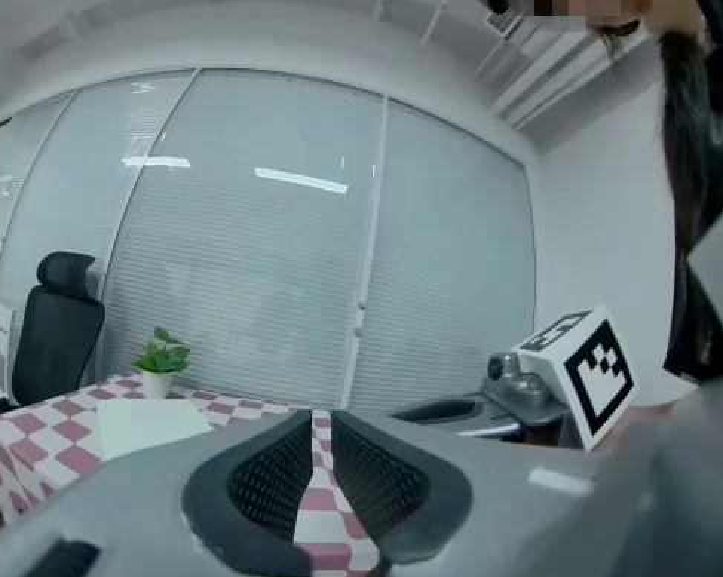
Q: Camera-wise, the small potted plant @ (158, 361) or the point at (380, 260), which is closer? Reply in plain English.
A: Looking at the small potted plant @ (158, 361) and the point at (380, 260), the camera sits closer to the small potted plant @ (158, 361).
